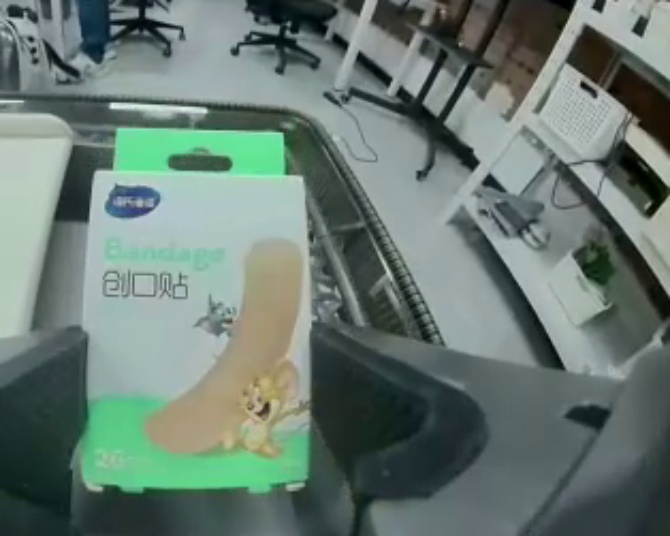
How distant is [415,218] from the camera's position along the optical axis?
1470mm

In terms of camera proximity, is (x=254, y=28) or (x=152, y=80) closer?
(x=152, y=80)

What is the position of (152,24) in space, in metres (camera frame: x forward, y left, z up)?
(1.459, 1.081, 1.580)

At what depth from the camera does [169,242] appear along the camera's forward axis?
0.074 m

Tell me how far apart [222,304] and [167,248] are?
0.020m

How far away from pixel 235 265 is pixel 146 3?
83.10 inches

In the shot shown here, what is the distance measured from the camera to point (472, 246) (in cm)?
153.6

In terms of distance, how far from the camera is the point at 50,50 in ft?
2.402

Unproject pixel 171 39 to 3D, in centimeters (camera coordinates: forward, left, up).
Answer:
(162.9, 101.4, 155.4)

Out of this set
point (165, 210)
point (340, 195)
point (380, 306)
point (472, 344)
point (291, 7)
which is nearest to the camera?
point (165, 210)

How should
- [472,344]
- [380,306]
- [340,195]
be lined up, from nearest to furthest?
[380,306], [340,195], [472,344]

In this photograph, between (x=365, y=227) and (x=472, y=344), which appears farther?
(x=472, y=344)

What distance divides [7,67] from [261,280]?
1.362 m

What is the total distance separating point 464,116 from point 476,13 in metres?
0.647

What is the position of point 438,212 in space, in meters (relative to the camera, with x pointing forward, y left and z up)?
(1.570, -0.484, 0.238)

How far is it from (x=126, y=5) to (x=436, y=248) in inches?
110.72

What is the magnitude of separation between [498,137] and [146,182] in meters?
2.169

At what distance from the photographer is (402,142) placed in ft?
6.077

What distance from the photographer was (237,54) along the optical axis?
70.73 inches

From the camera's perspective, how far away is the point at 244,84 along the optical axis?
159.8 centimetres

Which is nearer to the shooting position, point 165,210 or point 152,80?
point 165,210

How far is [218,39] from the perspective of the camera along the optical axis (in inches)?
74.15

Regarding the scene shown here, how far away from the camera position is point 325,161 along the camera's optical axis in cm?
34.6
